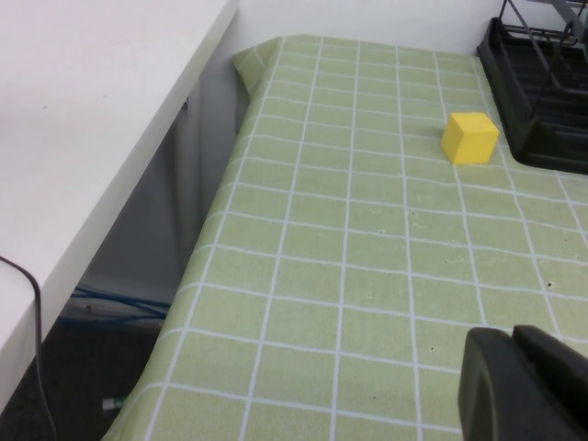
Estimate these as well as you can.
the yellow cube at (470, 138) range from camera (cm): 52.6
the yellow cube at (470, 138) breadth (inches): 2.1
